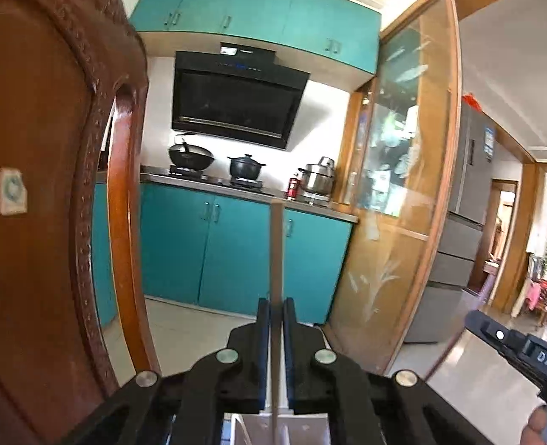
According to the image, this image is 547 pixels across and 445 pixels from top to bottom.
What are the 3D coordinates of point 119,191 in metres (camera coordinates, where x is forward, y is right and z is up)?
(0.254, -0.173, 0.037)

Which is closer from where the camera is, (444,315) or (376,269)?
(376,269)

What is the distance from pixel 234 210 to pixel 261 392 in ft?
4.72

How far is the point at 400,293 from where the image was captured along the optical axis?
0.96m

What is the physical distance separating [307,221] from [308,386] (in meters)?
1.48

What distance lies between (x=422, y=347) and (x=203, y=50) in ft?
9.17

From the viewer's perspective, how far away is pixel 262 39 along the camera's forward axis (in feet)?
4.62

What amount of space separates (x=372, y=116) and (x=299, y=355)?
5.976ft

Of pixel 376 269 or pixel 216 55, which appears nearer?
pixel 376 269

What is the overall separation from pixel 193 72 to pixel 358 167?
4.309ft

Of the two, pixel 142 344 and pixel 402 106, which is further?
pixel 402 106

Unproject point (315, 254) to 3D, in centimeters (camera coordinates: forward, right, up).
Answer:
(157.2, 25.8, -19.5)

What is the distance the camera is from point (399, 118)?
1225mm

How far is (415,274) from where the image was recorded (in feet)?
2.93

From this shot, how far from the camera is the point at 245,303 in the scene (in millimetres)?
1579

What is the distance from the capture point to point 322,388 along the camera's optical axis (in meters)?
0.07

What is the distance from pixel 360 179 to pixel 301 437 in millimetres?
1591

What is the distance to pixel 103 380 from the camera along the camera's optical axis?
169mm

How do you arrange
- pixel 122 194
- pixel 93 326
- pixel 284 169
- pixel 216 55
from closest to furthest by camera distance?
pixel 93 326
pixel 122 194
pixel 216 55
pixel 284 169

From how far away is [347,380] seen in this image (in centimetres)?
6.4

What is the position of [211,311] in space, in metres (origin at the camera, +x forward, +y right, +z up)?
(1.561, -0.399, -0.561)

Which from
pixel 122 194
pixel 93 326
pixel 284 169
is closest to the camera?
pixel 93 326

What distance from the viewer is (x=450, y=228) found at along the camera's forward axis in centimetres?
145.6
